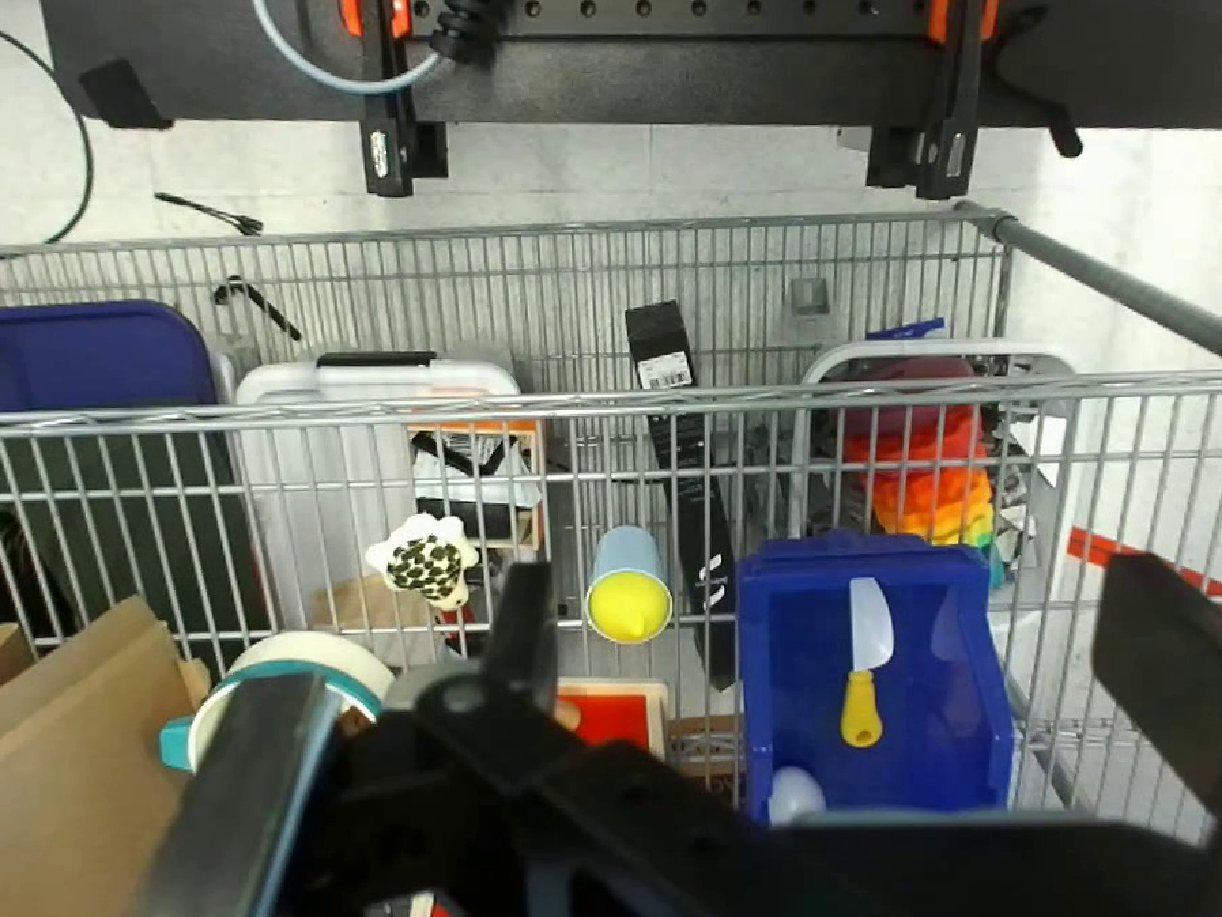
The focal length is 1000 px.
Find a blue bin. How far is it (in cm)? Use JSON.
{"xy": [939, 763], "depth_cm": 60.0}
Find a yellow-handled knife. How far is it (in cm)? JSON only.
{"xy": [872, 621], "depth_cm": 62.4}
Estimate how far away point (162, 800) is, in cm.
63.8
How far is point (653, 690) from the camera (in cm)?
65.5
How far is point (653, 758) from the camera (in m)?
0.096
